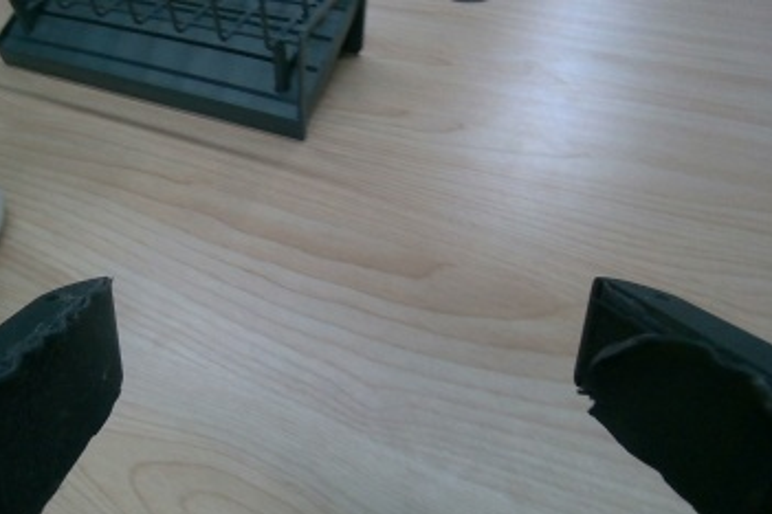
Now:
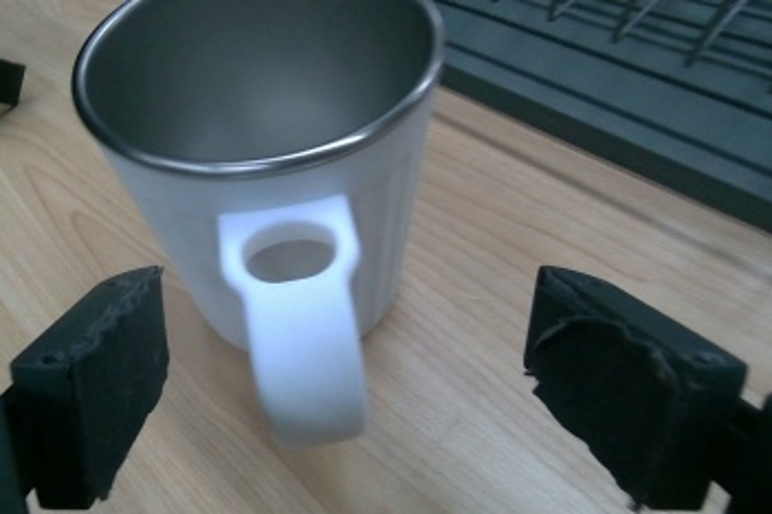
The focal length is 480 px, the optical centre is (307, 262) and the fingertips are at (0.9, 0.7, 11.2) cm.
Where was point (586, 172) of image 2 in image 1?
[166, 121]
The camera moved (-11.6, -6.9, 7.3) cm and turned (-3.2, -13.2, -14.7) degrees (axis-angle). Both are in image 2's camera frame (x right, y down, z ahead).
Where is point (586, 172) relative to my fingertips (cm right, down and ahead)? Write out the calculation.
Same point in image 1: (166, 121)
Lens distortion: small
With the camera's turn undone = (166, 121) rotated by (3.2, 13.2, 14.7) degrees = (320, 79)
Parallax in x = 320 - 586 = -266 px
Pixels from centre = 320 - 307 = 13 px
Depth = (focal length * move right - pixels from centre * move ahead) / parallax = (480 * (-11.6) - 13 * 7.3) / (-266) = (-5568 - 94.9) / (-266) = -5662.9 / (-266) = 21.3 cm
Right of the camera ≈ 12.5 cm
Down from the camera ≈ -4.1 cm
Offset = (right, down, depth) - fingertips = (12.5, -4.1, 21.3) - (0.9, 0.7, 11.2) = (11.6, -4.8, 10.1) cm
Would the fingertips close on that exact spot? no
